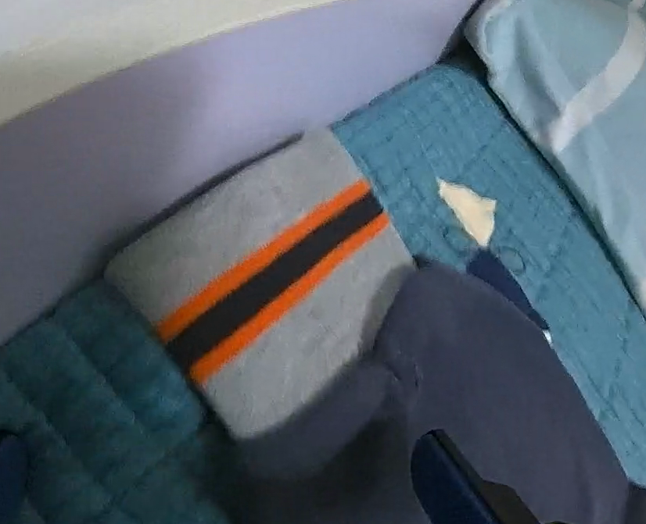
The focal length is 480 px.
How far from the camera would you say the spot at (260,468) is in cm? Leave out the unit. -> 10
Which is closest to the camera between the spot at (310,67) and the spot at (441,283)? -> spot at (310,67)
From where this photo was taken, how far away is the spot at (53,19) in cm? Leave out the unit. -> 6
